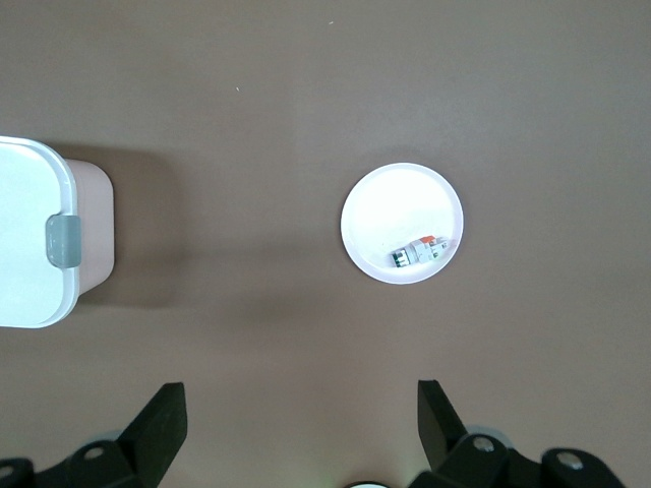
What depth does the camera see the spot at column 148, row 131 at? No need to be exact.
0.60 meters
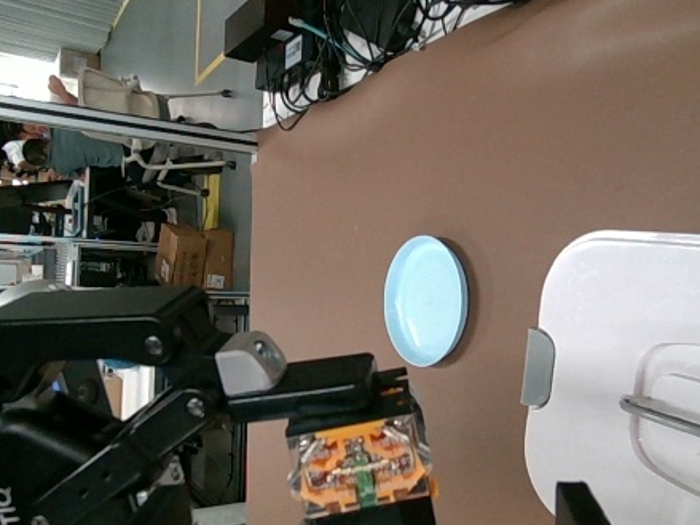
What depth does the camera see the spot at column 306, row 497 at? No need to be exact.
0.15 meters
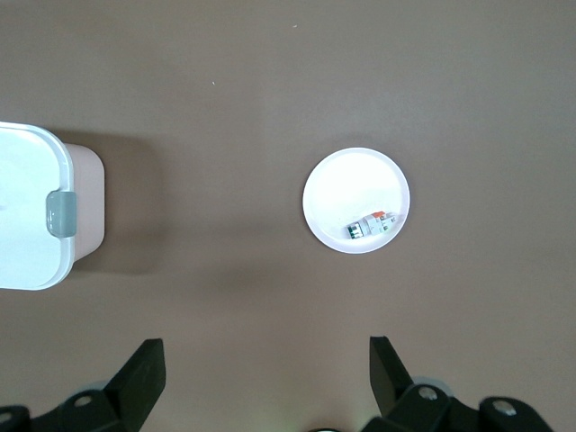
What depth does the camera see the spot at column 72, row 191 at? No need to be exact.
0.49 meters
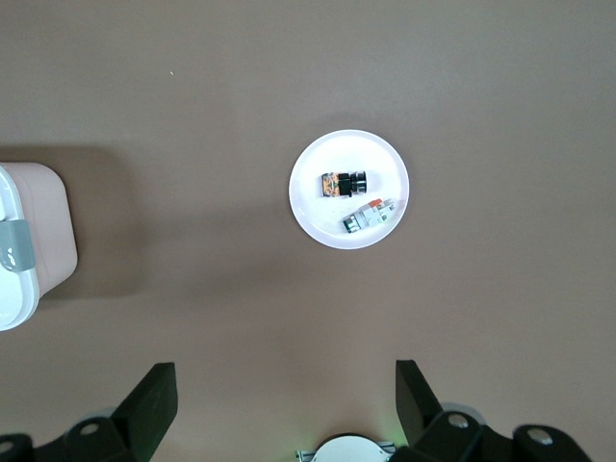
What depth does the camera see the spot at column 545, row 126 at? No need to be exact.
0.56 meters
